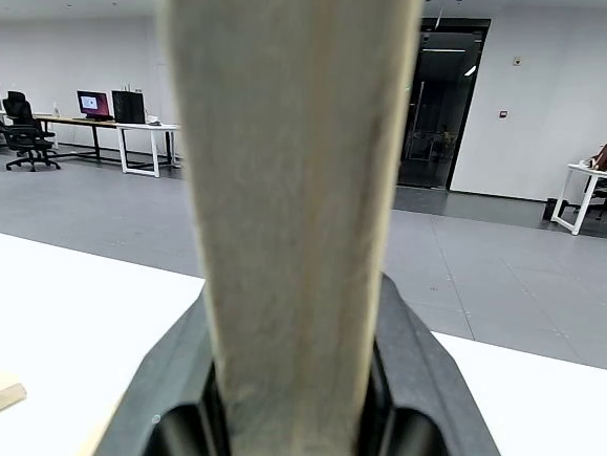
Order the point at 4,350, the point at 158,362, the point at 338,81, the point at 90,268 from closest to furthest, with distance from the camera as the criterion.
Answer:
the point at 338,81 → the point at 158,362 → the point at 4,350 → the point at 90,268

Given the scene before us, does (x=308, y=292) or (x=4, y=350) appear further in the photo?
(x=4, y=350)

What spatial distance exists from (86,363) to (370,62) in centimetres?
39.5

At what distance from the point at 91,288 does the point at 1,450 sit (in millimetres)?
249

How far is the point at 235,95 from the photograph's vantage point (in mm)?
39

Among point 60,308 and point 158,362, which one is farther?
point 60,308

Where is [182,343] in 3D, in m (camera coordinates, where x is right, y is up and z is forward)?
(-0.024, -0.023, 0.062)

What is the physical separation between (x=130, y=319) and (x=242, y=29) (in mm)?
433

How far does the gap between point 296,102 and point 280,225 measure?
16 mm

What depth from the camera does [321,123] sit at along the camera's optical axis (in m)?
0.040

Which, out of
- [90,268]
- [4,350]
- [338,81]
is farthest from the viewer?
[90,268]

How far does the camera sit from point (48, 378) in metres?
0.296

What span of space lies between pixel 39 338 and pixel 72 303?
7.1 centimetres

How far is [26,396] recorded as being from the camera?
0.275 meters

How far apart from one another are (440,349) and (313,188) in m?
0.044

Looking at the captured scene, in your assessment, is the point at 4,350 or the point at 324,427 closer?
the point at 324,427

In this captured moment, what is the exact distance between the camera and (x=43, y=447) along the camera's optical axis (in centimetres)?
23.3

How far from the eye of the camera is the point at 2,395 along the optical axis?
26.1 cm

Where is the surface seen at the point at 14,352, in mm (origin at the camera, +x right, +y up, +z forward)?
(-302, -130, 323)

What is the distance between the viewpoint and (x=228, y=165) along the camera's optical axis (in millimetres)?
42

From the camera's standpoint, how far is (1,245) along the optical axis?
559 mm

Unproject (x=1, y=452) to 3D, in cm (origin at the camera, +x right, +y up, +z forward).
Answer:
(-22.7, -16.8, 22.4)

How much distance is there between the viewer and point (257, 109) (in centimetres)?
4.0
